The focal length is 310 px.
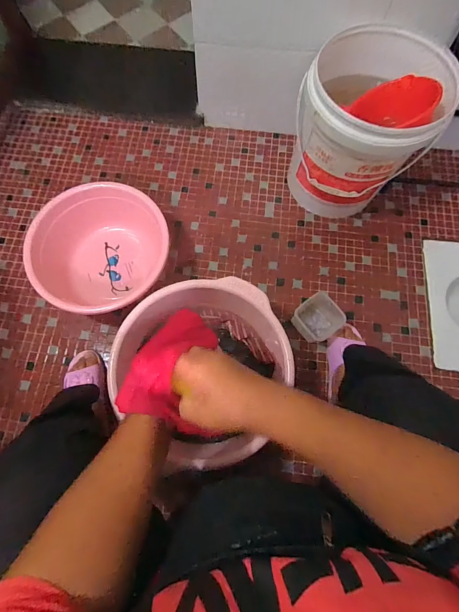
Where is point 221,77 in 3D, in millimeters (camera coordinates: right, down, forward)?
(-25, -694, 908)

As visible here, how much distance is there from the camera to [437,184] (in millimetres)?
978

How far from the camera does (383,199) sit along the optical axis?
3.175ft

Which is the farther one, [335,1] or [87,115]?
[87,115]

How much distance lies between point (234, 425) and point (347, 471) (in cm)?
10.8

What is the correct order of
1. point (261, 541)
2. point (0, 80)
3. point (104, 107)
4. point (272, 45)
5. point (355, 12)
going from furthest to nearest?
1. point (104, 107)
2. point (0, 80)
3. point (272, 45)
4. point (355, 12)
5. point (261, 541)

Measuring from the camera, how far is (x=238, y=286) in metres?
0.656

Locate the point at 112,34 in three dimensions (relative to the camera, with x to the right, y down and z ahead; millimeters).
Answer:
(-445, -1037, 1116)

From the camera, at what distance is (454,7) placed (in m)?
0.642

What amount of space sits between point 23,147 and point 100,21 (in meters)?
0.597

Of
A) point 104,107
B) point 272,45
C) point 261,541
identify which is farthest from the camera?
point 104,107

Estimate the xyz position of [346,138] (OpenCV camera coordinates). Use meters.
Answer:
(0.253, -0.366, 0.672)

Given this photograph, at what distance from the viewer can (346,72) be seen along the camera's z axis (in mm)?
794

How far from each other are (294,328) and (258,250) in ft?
0.822

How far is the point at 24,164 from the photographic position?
0.958m

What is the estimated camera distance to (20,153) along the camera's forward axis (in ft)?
3.159

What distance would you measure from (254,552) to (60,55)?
1.522 meters

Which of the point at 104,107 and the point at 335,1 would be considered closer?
the point at 335,1

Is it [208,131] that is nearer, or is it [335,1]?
[335,1]

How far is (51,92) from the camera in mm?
1106

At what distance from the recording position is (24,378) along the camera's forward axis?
2.577ft

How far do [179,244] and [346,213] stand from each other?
51.5cm

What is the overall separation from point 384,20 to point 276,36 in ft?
0.851
